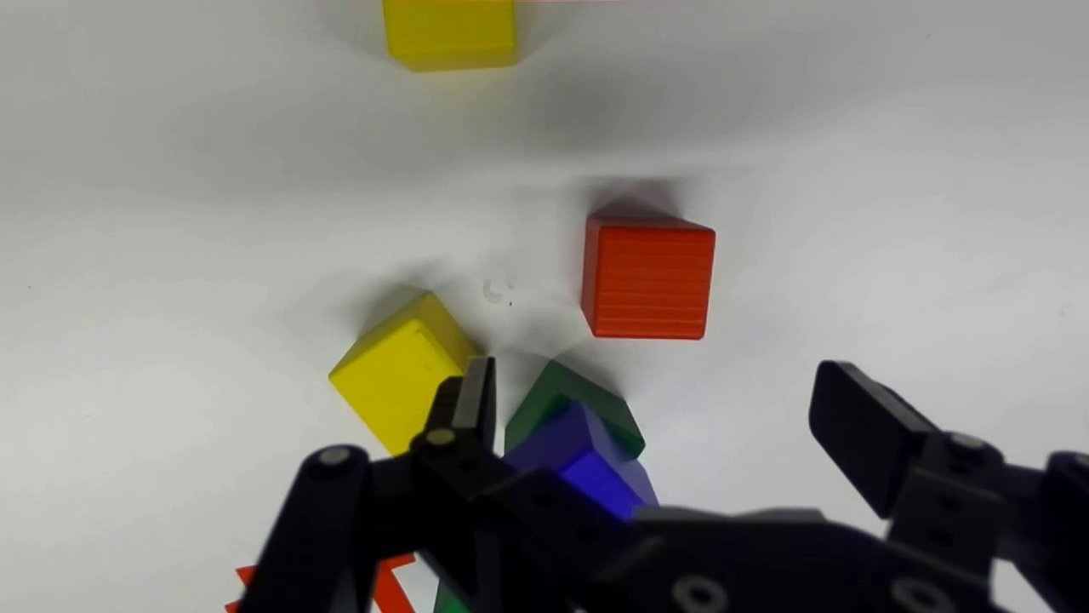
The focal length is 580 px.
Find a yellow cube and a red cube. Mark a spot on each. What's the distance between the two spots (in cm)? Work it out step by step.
Yellow cube: pixel (447, 35), depth ≈ 22.2 cm
Red cube: pixel (648, 258), depth ≈ 24.8 cm
Difference in the image plane ≈ 11.6 cm
Depth difference = 24.8 − 22.2 = 2.6 cm
Total distance = √(difference in the image plane² + depth difference²) = √(11.6² + 2.6²) = 11.9 cm
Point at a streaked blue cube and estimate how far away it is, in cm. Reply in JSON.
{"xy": [573, 448], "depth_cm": 22.4}
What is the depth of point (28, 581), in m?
0.332
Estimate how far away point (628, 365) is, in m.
0.312
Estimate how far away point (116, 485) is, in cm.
31.9
